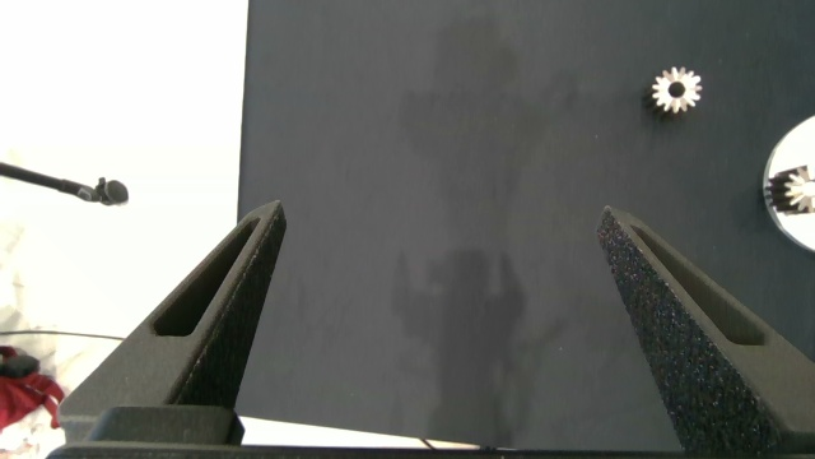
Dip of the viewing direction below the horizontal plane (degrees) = 81
